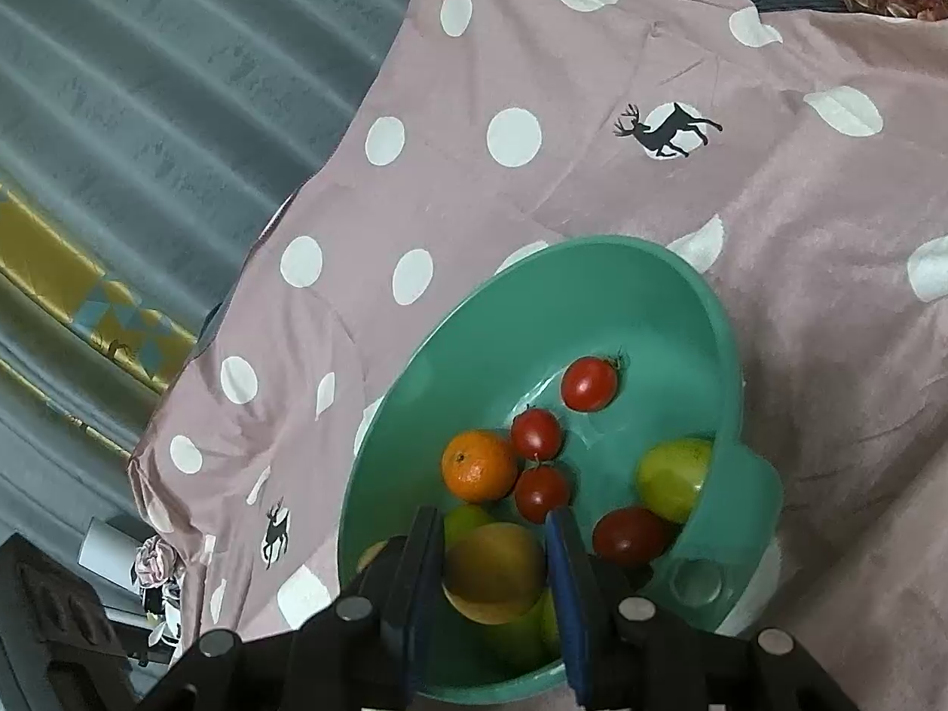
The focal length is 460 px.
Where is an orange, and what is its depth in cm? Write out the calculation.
Location: (477, 462)
Endpoints: (441, 466), (517, 466)
Apparent span = 517 − 441 = 76 px
Real span ≈ 4.2 cm
Depth = focal length × real span / apparent span = 460 × 4.2 / 76 = 25.4 cm
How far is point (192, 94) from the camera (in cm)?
64.6
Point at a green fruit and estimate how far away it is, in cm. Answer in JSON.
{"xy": [669, 476], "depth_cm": 16.0}
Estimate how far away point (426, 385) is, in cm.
26.2
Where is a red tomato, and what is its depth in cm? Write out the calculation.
Location: (543, 489)
Endpoints: (517, 509), (562, 474)
Apparent span = √((562 − 517)² + (509 − 474)²) = 57 px
Real span ≈ 2.8 cm
Depth = focal length × real span / apparent span = 460 × 2.8 / 57 = 22.6 cm
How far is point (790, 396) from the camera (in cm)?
16.8
